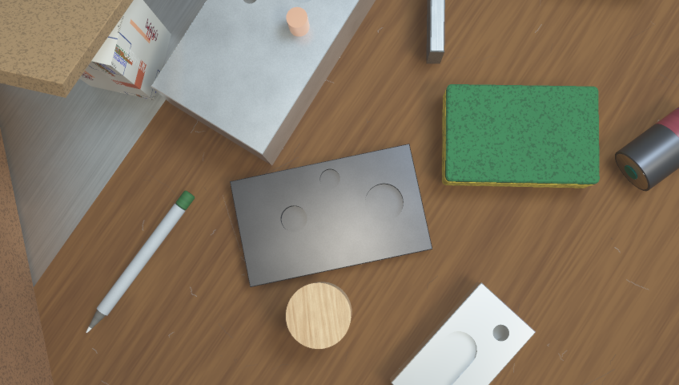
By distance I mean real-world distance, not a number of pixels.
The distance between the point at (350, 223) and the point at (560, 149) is 14.9cm.
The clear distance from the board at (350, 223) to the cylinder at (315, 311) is 0.6cm.
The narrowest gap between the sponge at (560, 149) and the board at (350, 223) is 1.7cm.
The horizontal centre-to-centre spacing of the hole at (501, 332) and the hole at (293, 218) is 15.8cm.
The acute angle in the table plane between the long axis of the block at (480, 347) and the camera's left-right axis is 47 degrees.
